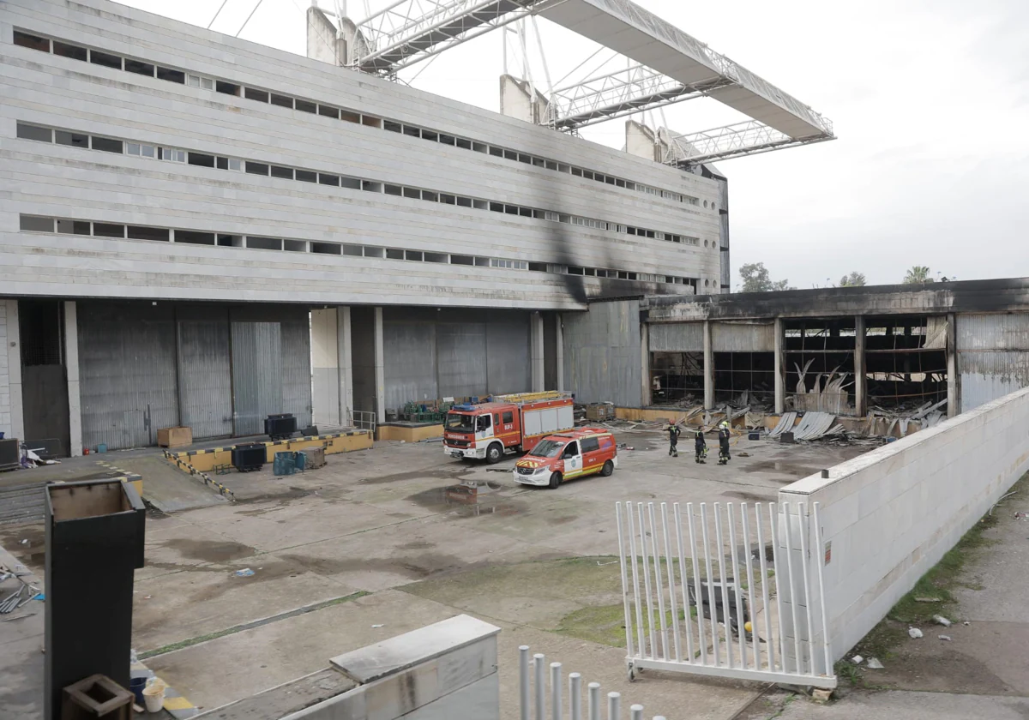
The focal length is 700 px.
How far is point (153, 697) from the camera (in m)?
8.430
